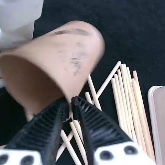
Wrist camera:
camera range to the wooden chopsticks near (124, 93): 8.6 inches
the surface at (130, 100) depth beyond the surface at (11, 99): 1.8 inches
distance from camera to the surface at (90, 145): 3.4 inches
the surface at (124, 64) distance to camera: 9.1 inches
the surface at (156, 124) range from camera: 8.8 inches
